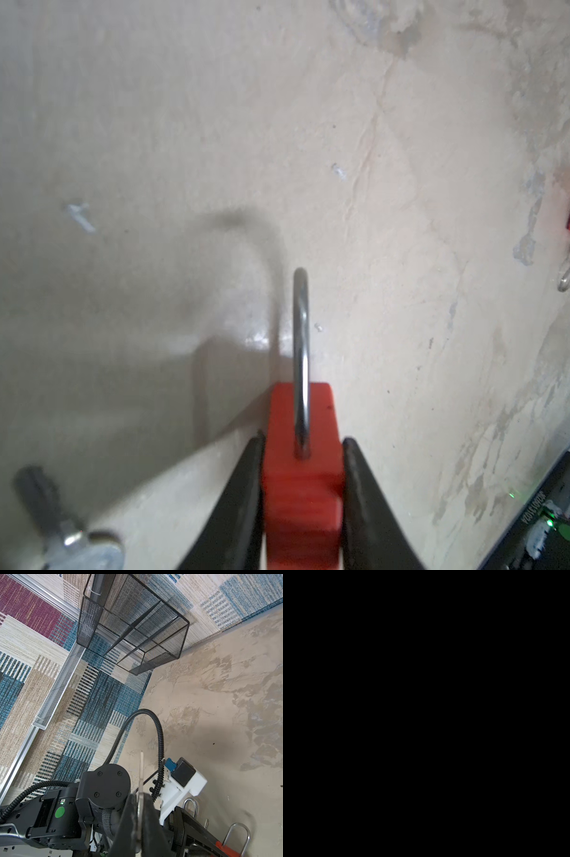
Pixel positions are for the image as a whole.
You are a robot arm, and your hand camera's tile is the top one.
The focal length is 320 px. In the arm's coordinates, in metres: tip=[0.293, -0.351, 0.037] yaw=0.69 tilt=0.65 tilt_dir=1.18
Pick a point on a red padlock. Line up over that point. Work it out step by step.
Red padlock: at (323, 409)
Where the gripper would land: (264, 419)
Gap right in the image ≈ 0.009 m
Gap up in the image ≈ 0.011 m
Image right, in the arm's axes = (cos(yaw), sin(yaw)) = (cos(0.69), sin(0.69)) = (0.771, 0.637)
Image up, in the arm's axes = (-sin(yaw), cos(yaw)) = (-0.637, 0.771)
Move = gap right · image right + gap up · image up = 0.009 · (0.771, 0.637) + 0.011 · (-0.637, 0.771) = (0.000, 0.014) m
New position = tip + move = (0.293, -0.351) + (0.000, 0.014) = (0.293, -0.337) m
Distance to move = √(0.000² + 0.014²) = 0.014 m
Lined up before moving (within 0.02 m)? 0.014 < 0.02, so yes
